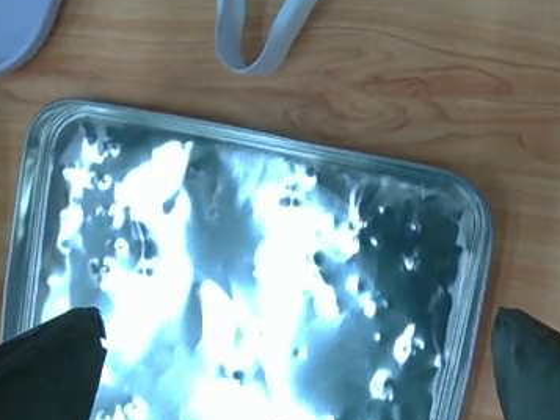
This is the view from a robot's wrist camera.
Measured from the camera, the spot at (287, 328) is 26.5 cm away.
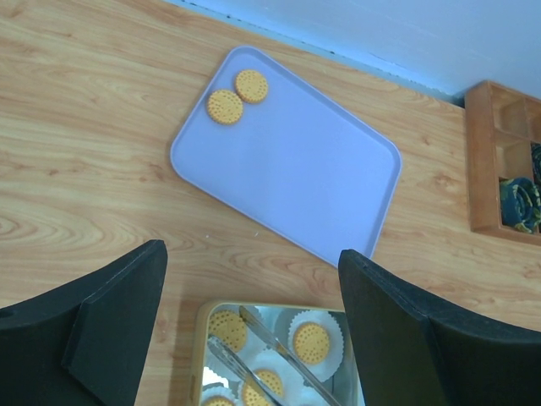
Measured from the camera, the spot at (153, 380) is 38.6 cm away.
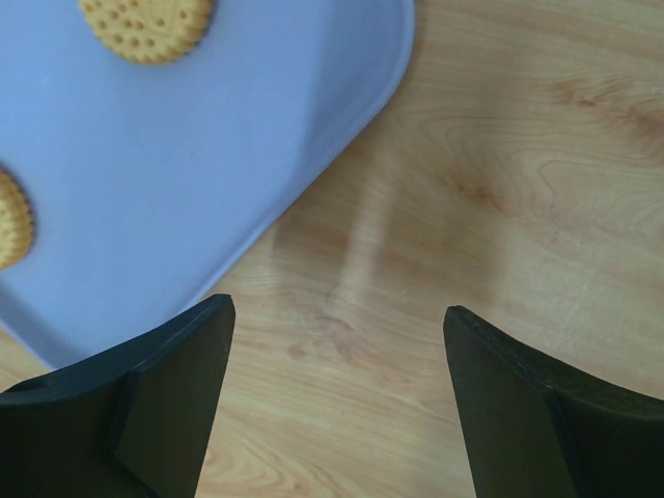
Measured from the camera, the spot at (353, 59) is 14.6 cm away.
